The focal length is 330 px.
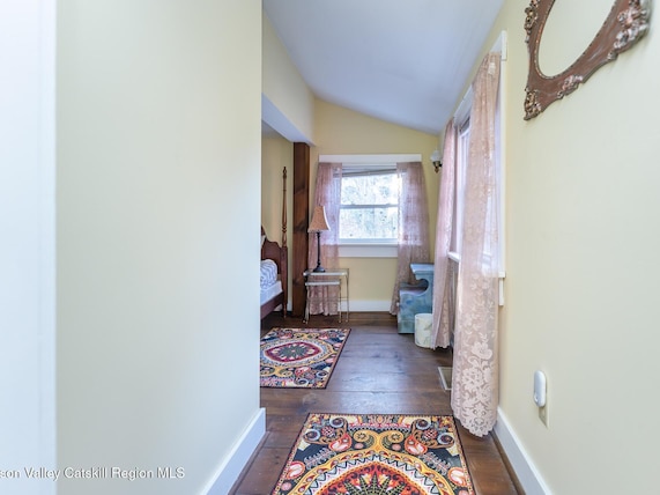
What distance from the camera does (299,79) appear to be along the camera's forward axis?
3471mm

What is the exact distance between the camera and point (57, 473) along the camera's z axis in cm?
68

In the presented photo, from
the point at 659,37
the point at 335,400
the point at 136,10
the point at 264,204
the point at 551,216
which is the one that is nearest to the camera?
the point at 659,37

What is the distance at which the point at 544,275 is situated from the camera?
1190 millimetres

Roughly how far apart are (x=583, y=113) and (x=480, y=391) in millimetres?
1289

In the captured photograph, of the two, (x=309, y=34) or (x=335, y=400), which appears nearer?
(x=335, y=400)

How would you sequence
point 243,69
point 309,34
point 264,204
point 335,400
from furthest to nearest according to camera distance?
point 264,204, point 309,34, point 335,400, point 243,69

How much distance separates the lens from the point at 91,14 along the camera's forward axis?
736 mm

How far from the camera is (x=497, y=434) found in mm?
1636

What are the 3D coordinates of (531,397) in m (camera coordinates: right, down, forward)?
(0.80, 0.60, 1.30)

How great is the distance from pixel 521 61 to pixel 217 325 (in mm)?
1671

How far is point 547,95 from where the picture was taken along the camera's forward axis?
1150 mm

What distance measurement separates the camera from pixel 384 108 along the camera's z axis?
3.56m

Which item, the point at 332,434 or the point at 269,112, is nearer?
the point at 332,434

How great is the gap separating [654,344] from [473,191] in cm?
114

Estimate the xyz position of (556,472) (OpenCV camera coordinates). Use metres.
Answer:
(0.76, 0.75, 1.09)

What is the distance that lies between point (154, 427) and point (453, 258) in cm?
225

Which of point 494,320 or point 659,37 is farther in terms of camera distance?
point 494,320

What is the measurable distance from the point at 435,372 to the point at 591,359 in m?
1.66

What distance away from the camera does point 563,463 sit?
41.2 inches

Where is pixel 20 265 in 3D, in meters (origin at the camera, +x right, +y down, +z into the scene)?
(-0.55, 0.03, 0.62)

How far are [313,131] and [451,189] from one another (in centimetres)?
204

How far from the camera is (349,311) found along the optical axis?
4158 mm
